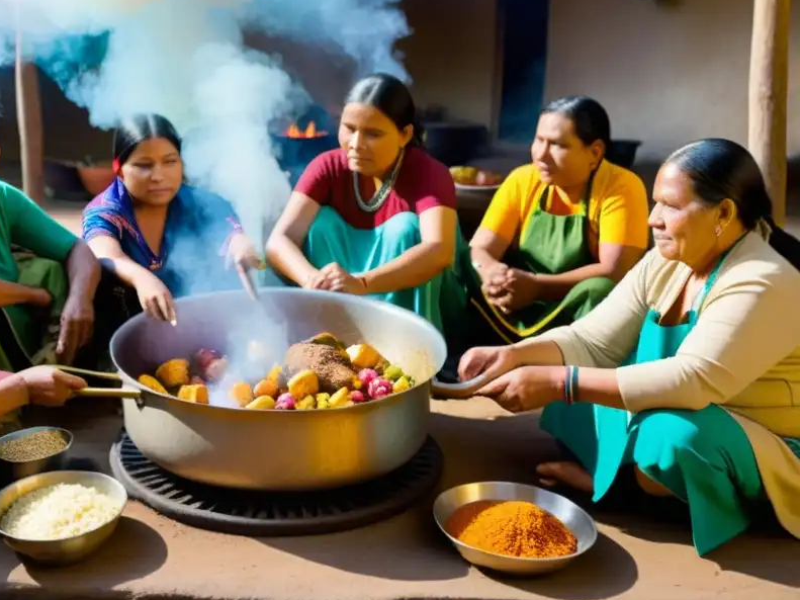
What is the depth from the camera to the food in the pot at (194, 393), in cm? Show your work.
Edges: (178, 391), (208, 394)
Actual span parallel to the image plane ≈ 9.9 cm
Span in pixels = √((208 − 178)² + (394 − 391)²) = 30 px
Focal length ≈ 870 px
Depth = focal length × actual span / span in pixels = 870 × 9.9 / 30 = 287.1 cm
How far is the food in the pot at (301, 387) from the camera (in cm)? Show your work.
Edges: (287, 390), (318, 378)
Actual span parallel to the image plane ≈ 10.9 cm
Span in pixels = √((318 − 287)² + (390 − 378)²) = 33 px
Depth = focal length × actual span / span in pixels = 870 × 10.9 / 33 = 287.4 cm
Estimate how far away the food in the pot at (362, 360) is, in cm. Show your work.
Edges: (356, 344), (373, 369)
Actual span parallel to the image plane ≈ 10.9 cm
Span in pixels = √((373 − 356)² + (369 − 344)²) = 30 px
Depth = focal length × actual span / span in pixels = 870 × 10.9 / 30 = 316.1 cm
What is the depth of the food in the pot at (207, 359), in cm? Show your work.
Edges: (194, 361), (225, 361)
Actual span parallel to the image plane ≈ 11.7 cm
Span in pixels = 225 − 194 = 31 px
Depth = focal length × actual span / span in pixels = 870 × 11.7 / 31 = 328.4 cm
